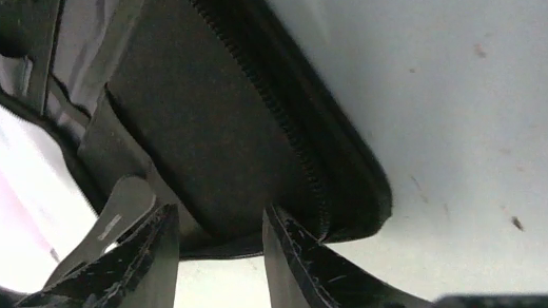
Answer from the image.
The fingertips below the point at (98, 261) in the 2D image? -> no
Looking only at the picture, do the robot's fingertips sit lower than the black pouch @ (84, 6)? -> yes
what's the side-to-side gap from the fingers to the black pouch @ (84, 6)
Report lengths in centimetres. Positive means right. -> -5.0
